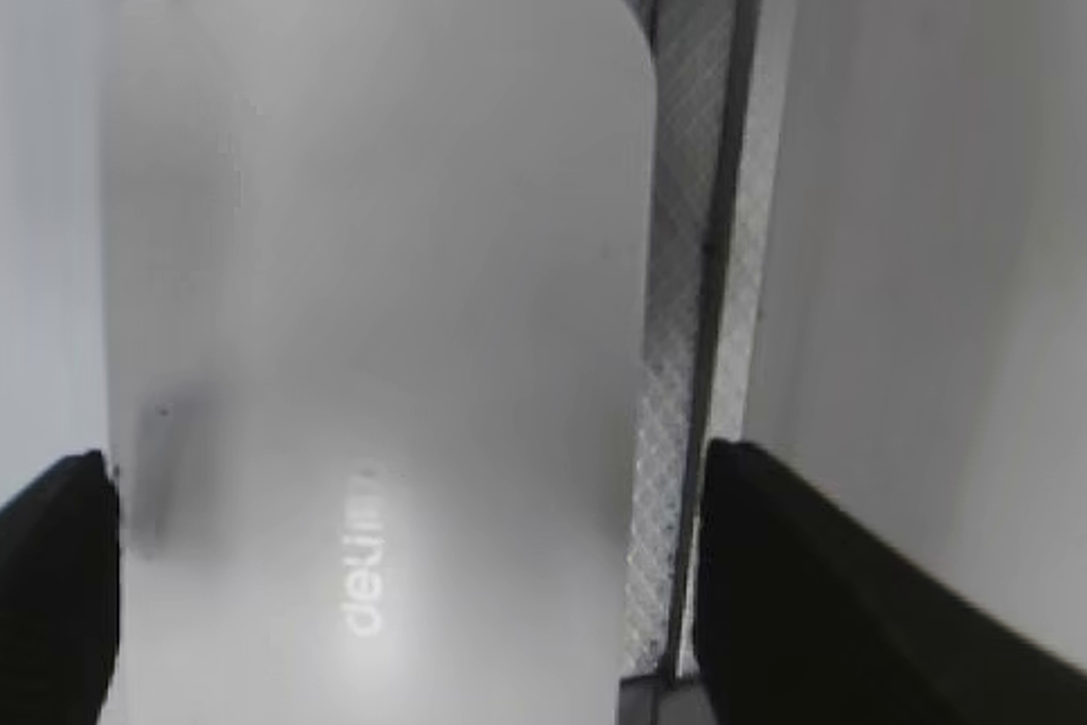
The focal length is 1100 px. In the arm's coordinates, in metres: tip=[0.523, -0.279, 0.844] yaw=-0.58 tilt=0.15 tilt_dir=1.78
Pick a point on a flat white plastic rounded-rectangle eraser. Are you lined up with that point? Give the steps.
Flat white plastic rounded-rectangle eraser: pixel (374, 356)
Spot straight below the gripper: (406, 497)
Error right in the picture ≈ -0.004 m
Error up in the picture ≈ 0.017 m
Picture right, in the arm's axes = (cos(yaw), sin(yaw)) = (cos(-0.58), sin(-0.58)) = (0.836, -0.548)
Picture up, in the arm's axes = (-sin(yaw), cos(yaw)) = (0.548, 0.836)
Move = error right · picture right + error up · picture up = -0.004 · (0.836, -0.548) + 0.017 · (0.548, 0.836) = (0.006, 0.016) m
New position = tip + move = (0.523, -0.279) + (0.006, 0.016) = (0.529, -0.263) m
Distance to move = √(0.006² + 0.016²) = 0.017 m
Lined up (within 0.02 m)? 0.017 < 0.02, so yes
